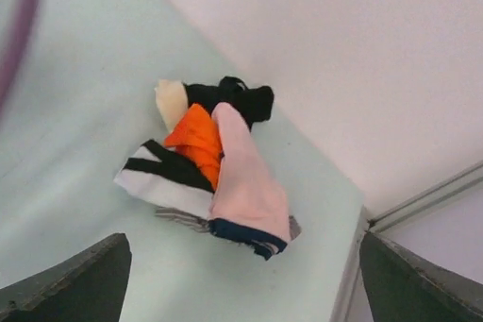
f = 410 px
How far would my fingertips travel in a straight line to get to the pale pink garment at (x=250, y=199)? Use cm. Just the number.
35.4

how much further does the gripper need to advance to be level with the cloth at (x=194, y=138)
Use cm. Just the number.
29.0

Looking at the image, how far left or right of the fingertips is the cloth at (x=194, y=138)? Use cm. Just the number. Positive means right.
-6.4

